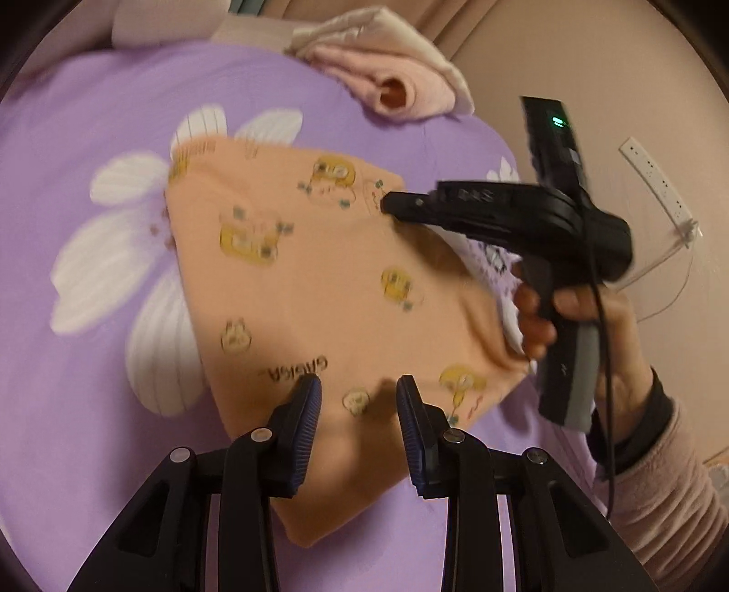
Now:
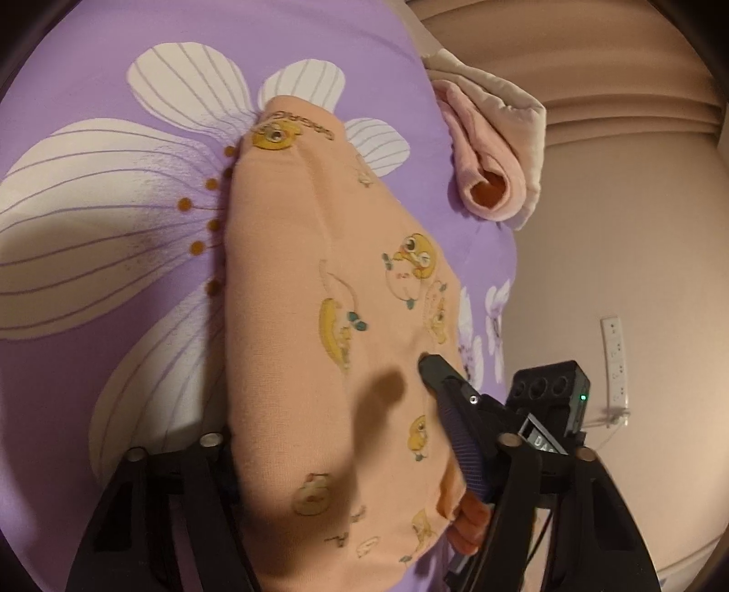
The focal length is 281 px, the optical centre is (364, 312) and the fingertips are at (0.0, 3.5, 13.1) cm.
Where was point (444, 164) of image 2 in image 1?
[347, 103]
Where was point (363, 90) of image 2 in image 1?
[242, 103]
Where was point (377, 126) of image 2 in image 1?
[263, 116]
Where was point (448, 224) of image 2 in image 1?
[385, 141]
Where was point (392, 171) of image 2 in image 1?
[298, 133]
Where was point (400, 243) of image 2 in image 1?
[311, 171]
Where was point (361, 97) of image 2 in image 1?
[243, 108]
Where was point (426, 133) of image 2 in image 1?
[315, 94]
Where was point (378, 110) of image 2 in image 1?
[262, 106]
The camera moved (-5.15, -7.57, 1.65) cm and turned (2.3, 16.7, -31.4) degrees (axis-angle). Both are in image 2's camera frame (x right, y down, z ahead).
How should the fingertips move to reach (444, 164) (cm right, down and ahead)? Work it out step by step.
In image 1: (347, 103)
Lens distortion: too large to triangulate
Depth by eye ≈ 26.5 cm
Right of the camera ≈ 8.6 cm
Down from the camera ≈ -16.0 cm
Offset = (right, down, depth) - fingertips = (8.6, -16.0, 26.5) - (0.0, 3.5, 13.1) = (8.6, -19.5, 13.4) cm
Between the fingers? no
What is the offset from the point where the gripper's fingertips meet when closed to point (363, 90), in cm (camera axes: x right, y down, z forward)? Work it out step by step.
In image 1: (242, 103)
Lens distortion: large, but it mostly cancels out here
Without the rotation = (242, 103) rotated by (-2.3, -16.7, 31.4) degrees = (286, 40)
Disparity in x = 286 - 363 = -77 px
Pixels from centre = 286 - 364 = -78 px
Depth = (focal length × move right - pixels from centre × move ahead) / disparity = (281 × (-5.15) - (-78) × 1.65) / (-77) = (-1447.15 - (-128.7)) / (-77) = -1318.45 / (-77) = 17.1 cm
Right of the camera ≈ -0.1 cm
Down from the camera ≈ -17.5 cm
Offset = (right, down, depth) - fingertips = (-0.1, -17.5, 17.1) - (0.0, 3.5, 13.1) = (-0.1, -21.0, 4.0) cm
Between the fingers? no
